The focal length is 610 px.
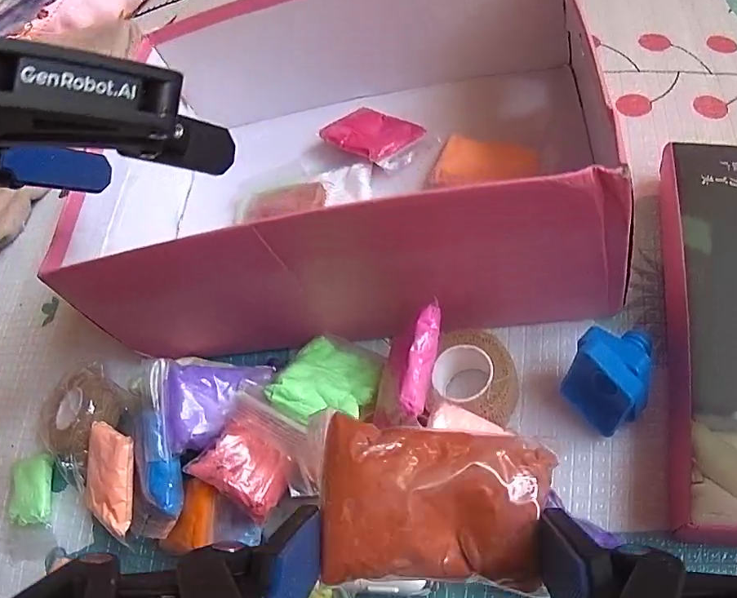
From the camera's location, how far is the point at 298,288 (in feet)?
0.918

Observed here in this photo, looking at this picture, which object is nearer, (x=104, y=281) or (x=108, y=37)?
(x=104, y=281)

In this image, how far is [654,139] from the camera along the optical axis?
0.338m

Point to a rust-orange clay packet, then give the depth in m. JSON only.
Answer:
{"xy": [433, 499], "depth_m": 0.124}

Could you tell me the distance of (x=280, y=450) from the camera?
0.267m

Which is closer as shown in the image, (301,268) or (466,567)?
(466,567)

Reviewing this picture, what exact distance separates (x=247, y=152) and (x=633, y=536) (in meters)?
0.357

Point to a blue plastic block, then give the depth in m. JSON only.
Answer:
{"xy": [609, 377], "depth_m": 0.236}

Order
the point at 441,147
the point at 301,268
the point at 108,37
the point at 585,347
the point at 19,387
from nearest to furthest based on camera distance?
the point at 585,347
the point at 301,268
the point at 441,147
the point at 19,387
the point at 108,37

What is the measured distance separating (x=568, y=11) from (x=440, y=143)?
0.386ft

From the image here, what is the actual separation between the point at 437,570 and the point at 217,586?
0.191 ft

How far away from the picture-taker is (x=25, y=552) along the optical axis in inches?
12.99

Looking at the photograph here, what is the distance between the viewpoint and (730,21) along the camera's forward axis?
37.6cm

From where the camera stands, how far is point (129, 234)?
0.363 metres

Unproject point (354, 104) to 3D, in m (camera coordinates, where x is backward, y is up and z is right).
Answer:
(-0.427, 0.142, -0.012)

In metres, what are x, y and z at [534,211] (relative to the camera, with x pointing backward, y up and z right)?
(-0.223, 0.034, 0.062)

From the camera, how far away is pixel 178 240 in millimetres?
252

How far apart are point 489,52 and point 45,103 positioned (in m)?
0.321

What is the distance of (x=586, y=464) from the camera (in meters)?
0.256
